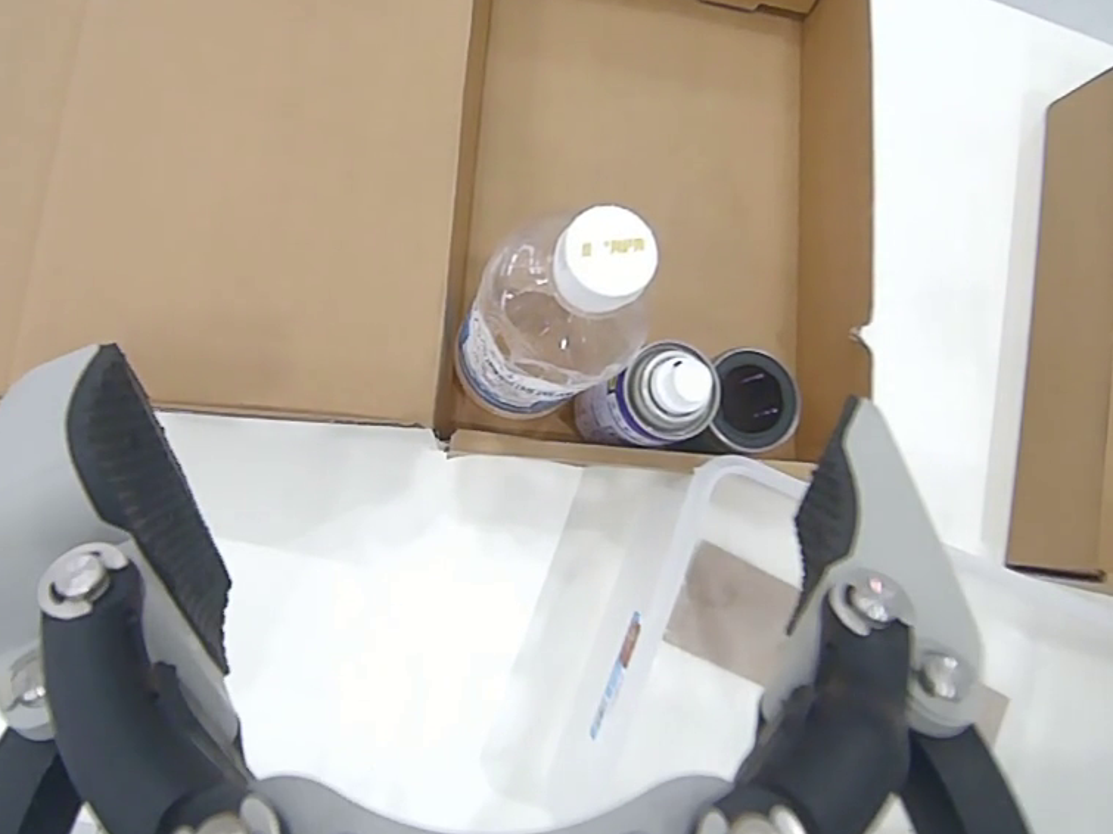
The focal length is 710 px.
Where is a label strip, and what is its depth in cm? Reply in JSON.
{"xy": [621, 666], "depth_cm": 37.0}
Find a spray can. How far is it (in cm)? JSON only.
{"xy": [655, 395], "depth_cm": 29.4}
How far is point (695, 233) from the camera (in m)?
0.419
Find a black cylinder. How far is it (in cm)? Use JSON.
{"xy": [756, 401], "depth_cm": 34.1}
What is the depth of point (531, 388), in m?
0.286
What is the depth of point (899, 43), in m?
0.465
